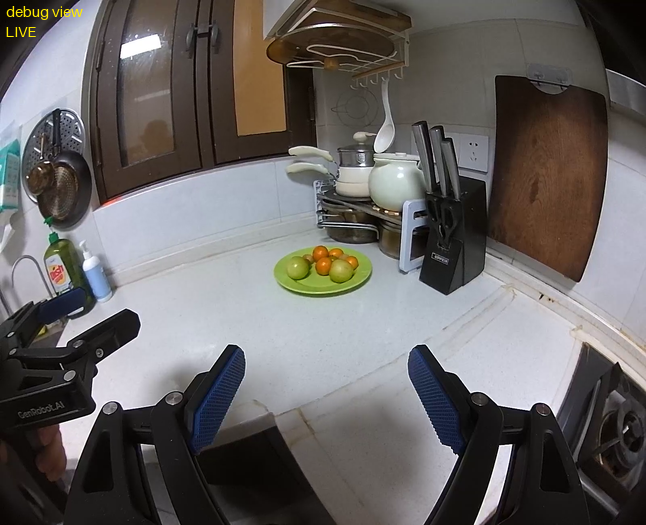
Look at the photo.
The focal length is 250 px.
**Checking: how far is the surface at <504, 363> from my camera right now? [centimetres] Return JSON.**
{"value_cm": 30.0}

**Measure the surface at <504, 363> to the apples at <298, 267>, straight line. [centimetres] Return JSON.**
{"value_cm": 43.6}

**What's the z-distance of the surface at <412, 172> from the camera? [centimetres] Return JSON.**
{"value_cm": 47.0}

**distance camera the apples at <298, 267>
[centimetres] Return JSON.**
{"value_cm": 52.4}

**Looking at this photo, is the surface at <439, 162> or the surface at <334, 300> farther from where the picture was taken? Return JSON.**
{"value": "surface at <334, 300>"}

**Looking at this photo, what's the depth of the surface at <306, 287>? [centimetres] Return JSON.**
{"value_cm": 50.8}

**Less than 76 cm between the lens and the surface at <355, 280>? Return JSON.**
{"value": true}

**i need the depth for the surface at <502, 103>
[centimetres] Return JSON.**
{"value_cm": 32.6}

